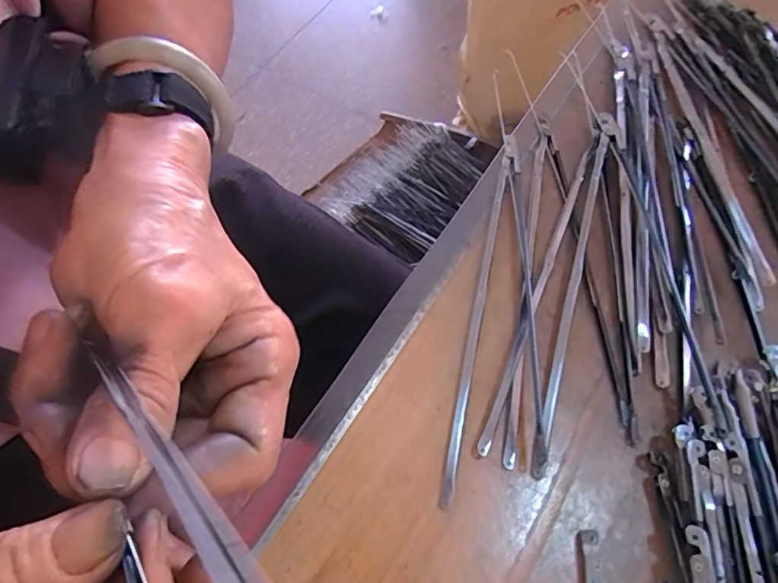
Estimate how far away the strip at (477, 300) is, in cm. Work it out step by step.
Edges: (509, 135), (443, 509)
Real span ≈ 17.6 cm
Span in pixels = √((509 - 443)² + (509 - 135)²) = 380 px
Focal length ≈ 530 px
Depth = focal length × real span / span in pixels = 530 × 17.6 / 380 = 24.5 cm
